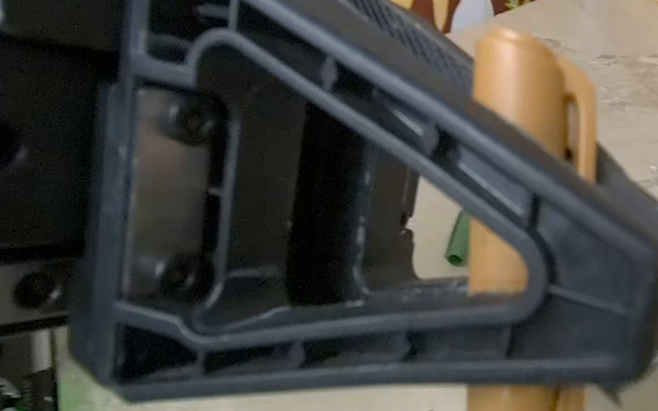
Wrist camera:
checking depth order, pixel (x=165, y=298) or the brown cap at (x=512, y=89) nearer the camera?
brown cap at (x=512, y=89)
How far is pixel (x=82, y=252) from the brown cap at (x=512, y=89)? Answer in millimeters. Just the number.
71
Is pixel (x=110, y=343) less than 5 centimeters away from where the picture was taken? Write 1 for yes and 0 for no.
0
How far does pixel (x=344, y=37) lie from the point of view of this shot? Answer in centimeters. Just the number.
7.0
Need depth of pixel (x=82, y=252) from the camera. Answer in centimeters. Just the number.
10.0
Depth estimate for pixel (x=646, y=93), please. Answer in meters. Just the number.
0.486
